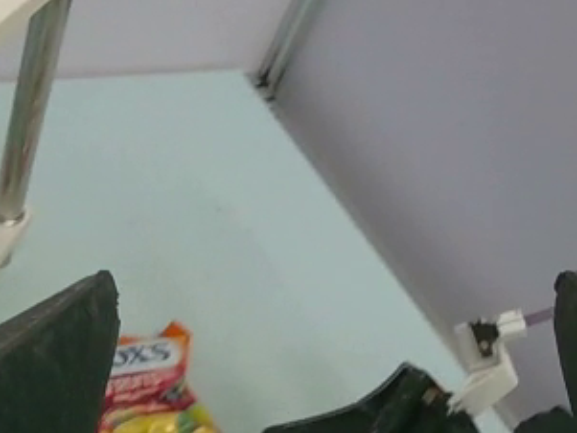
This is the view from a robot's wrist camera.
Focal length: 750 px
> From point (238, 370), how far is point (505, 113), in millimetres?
413 millimetres
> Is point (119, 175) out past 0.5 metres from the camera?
yep
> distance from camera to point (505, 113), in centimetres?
84.3 centimetres
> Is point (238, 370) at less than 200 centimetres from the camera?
yep
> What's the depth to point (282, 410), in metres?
0.731 metres
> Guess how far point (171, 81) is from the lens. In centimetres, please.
101.8 centimetres
